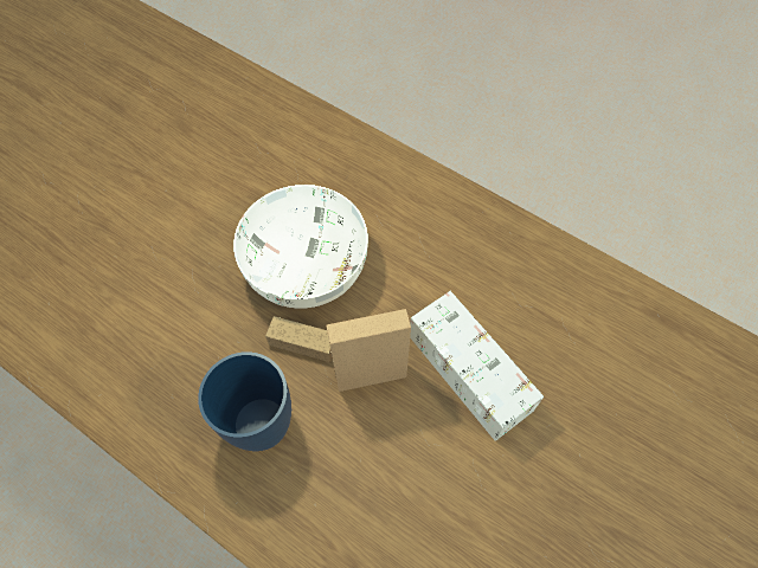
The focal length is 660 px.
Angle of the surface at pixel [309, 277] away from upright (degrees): 90
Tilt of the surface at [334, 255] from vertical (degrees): 56
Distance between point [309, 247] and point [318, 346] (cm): 17.1
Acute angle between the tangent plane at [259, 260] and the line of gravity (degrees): 43
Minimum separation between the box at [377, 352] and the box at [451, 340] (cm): 2.9
